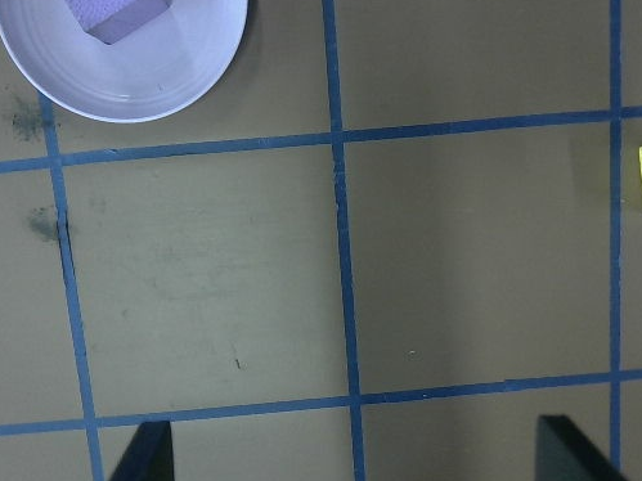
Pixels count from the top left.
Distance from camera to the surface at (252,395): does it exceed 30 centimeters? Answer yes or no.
Yes
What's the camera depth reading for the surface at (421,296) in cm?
53 centimeters
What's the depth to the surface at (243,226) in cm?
51 centimeters
